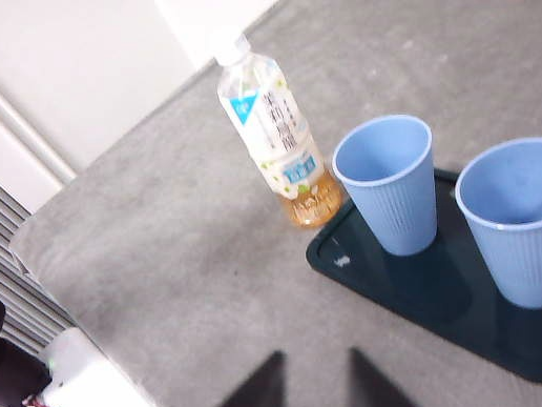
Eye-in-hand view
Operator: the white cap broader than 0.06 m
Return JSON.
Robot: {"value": false}
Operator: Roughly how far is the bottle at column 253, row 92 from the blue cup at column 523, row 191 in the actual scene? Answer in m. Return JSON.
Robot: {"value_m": 0.233}
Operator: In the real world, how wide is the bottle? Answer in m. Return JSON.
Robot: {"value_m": 0.060}
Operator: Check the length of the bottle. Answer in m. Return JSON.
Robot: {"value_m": 0.198}
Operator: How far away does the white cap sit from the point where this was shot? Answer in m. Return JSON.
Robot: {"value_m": 0.394}
